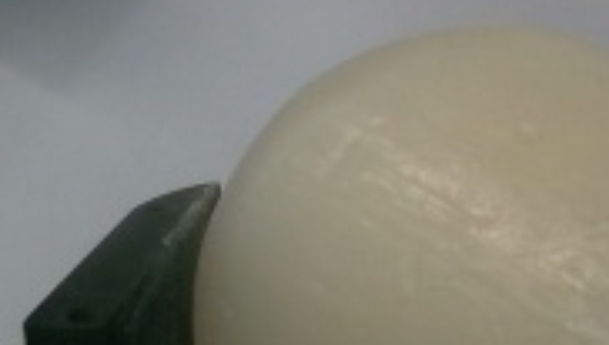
Judge whether the cream ball at [486, 309] lies more than 30 millimeters away from the camera.
yes
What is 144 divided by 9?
16
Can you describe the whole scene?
A rounded, pale cream object with a slightly shiny surface fills much of the right side of the view. A dark, wedge-shaped piece, likely a gripper finger, sits at the lower left beside it. The background is a plain, blurry grey.
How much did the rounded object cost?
The photo can't tell us its price.
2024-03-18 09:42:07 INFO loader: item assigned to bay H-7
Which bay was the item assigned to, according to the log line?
Bay H-7
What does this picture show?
It shows a close-up of a smooth, rounded, cream-coloured object next to a dark, angular piece that looks like a gripper finger, against a plain grey background.
